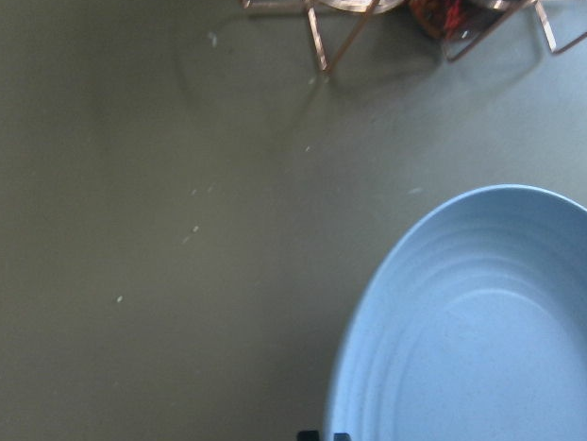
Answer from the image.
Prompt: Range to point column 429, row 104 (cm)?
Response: 26

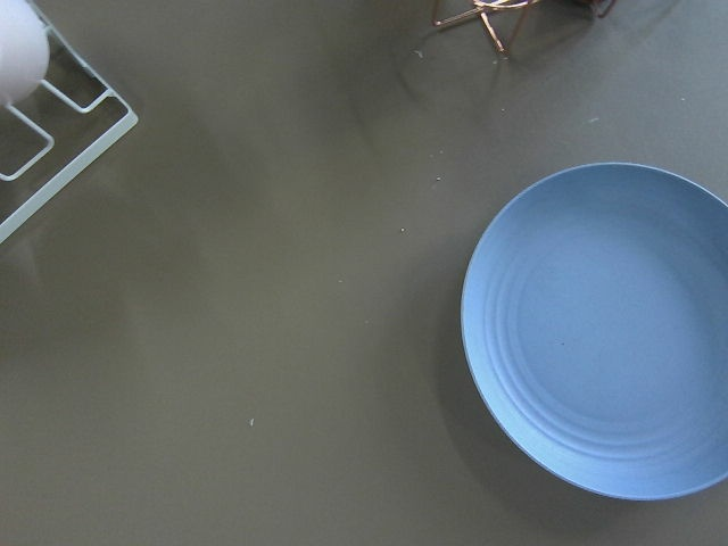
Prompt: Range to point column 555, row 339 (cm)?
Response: 37

